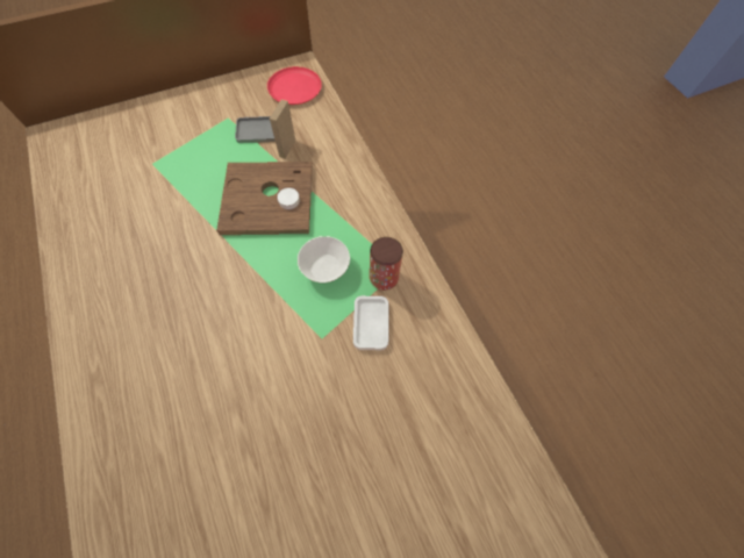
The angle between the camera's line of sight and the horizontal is 64 deg.
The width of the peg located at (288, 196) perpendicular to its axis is 5 cm.
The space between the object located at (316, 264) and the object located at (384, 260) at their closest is 4 cm.
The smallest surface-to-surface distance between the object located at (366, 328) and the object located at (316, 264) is 6 cm.
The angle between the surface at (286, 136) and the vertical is 1 deg.
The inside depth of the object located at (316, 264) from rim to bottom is 4 cm.
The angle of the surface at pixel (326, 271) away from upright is 90 deg.
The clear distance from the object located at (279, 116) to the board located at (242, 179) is 3 cm.
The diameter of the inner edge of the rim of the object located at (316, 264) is 11 cm.
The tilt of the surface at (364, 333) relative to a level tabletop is 0 deg.
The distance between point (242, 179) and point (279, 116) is 17 cm.
